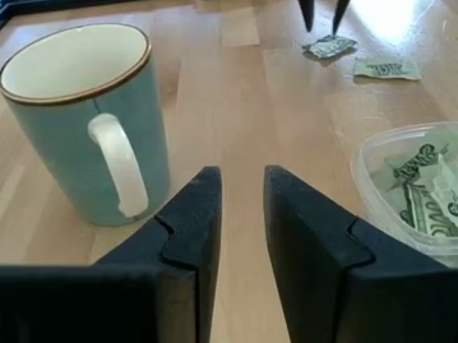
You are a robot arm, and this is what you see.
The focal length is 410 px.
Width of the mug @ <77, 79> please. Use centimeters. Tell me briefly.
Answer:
The mug @ <77, 79> has a width of 8.1 centimeters.
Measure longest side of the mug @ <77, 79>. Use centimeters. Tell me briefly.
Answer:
The actual length of the mug @ <77, 79> is close to 13.8 centimeters.
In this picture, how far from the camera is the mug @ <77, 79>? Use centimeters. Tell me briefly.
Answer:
The mug @ <77, 79> has a depth from the camera of 26.6 centimeters.
